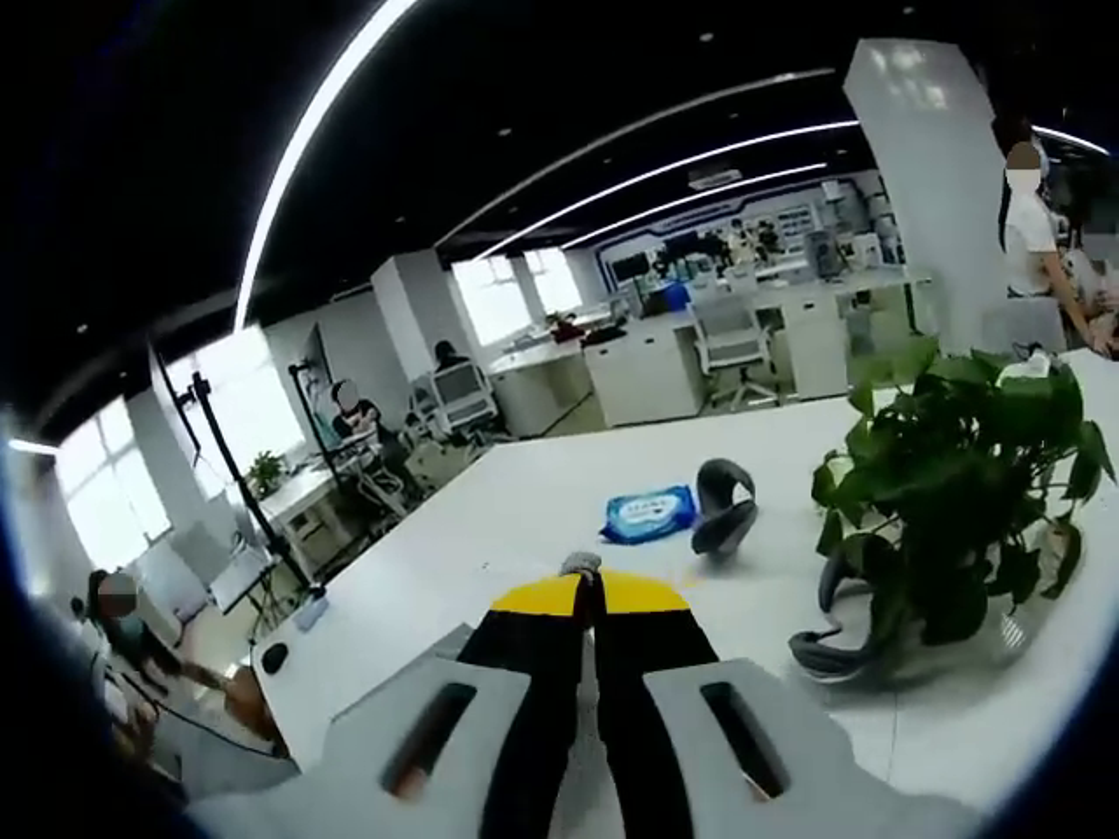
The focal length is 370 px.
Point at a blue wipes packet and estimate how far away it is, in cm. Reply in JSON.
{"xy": [647, 516], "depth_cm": 64.2}
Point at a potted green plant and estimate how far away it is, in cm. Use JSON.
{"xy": [266, 472], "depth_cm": 226.4}
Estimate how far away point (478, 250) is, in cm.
541.5
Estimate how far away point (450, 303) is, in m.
4.65
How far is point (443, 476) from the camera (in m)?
3.66
